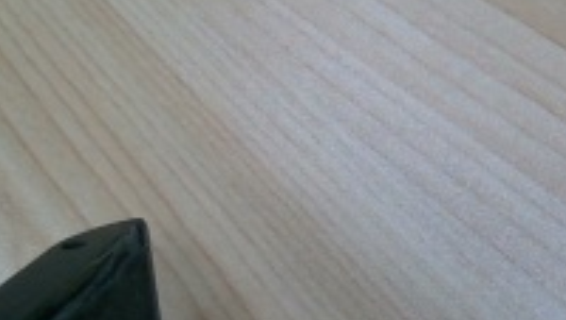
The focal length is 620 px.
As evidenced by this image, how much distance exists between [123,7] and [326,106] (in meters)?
0.051

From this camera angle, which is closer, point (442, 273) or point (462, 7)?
point (442, 273)

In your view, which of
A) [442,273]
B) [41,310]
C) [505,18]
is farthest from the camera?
[505,18]

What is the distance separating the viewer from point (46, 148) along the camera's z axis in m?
0.123

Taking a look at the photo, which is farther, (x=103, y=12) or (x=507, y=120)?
(x=103, y=12)

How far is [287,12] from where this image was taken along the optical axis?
5.19 inches

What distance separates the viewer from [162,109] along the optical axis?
124mm

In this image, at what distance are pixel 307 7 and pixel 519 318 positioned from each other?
77 mm

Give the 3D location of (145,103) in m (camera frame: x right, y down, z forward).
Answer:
(-0.025, -0.011, 0.125)

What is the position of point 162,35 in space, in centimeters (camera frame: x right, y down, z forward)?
(-2.4, -2.5, 13.4)

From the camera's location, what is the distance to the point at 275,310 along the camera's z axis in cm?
10.0

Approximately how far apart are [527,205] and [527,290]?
1.6 cm

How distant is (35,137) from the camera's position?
125 mm

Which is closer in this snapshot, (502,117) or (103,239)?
(103,239)

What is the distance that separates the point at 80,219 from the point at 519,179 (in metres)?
0.077

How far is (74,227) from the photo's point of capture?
0.113m

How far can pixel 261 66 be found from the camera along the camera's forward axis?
0.126 metres

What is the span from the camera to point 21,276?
7.2 cm

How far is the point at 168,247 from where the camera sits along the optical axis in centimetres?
10.9

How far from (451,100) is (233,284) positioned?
0.172 feet

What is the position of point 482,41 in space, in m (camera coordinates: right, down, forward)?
(0.040, -0.024, 0.121)

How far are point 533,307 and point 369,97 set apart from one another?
49 millimetres

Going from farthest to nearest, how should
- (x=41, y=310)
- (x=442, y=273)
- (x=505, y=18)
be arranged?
(x=505, y=18)
(x=442, y=273)
(x=41, y=310)
